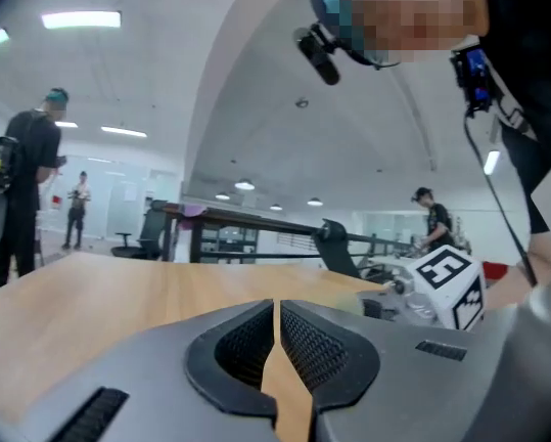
Comparing how far the spot at (194, 239) and the spot at (143, 322) are from the camera, the nearer is the spot at (143, 322).
Comparing how far the spot at (141, 171) and the spot at (196, 232) are from the camera, the nearer is the spot at (196, 232).
The spot at (250, 279) has a depth from the camera of 19.0 inches.
Between the spot at (196, 232) and the spot at (141, 171), the distance is 189.0 inches.
